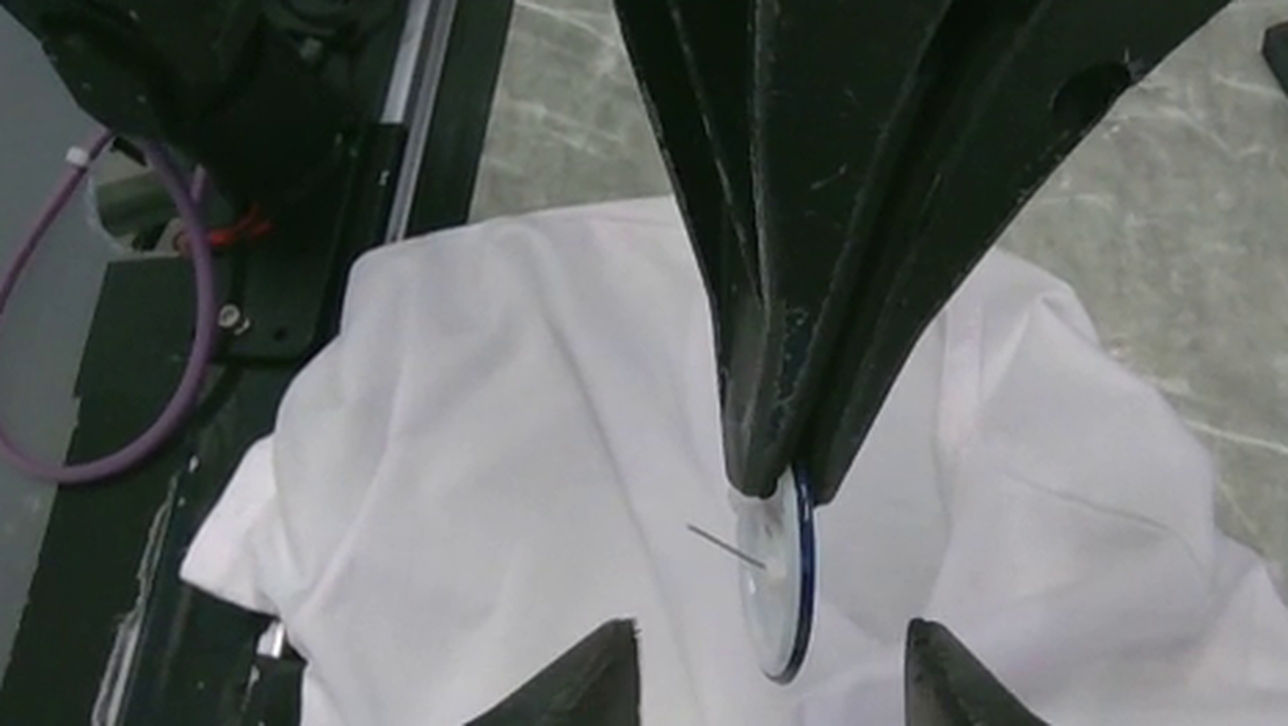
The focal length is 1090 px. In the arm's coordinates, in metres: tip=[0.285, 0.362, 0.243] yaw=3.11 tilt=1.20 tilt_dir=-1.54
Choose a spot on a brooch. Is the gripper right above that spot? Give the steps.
Brooch: pixel (787, 586)
Spot straight below the gripper: (784, 660)
Error right in the image: about 0.002 m
Error up in the image: about 0.010 m
Image right, in the arm's axes = (cos(yaw), sin(yaw)) = (cos(3.11), sin(3.11)) = (-1.000, 0.032)
Image up, in the arm's axes = (-sin(yaw), cos(yaw)) = (-0.032, -1.000)
Move = error right * image right + error up * image up = 0.002 * (-1.000, 0.032) + 0.010 * (-0.032, -1.000) = (-0.002, -0.010) m
New position = tip + move = (0.285, 0.362) + (-0.002, -0.010) = (0.283, 0.352) m
Length of the move = sqrt((-0.002)^2 + (-0.010)^2) = 0.010 m
Lined up (within 0.02 m)? 0.010 < 0.02, so yes
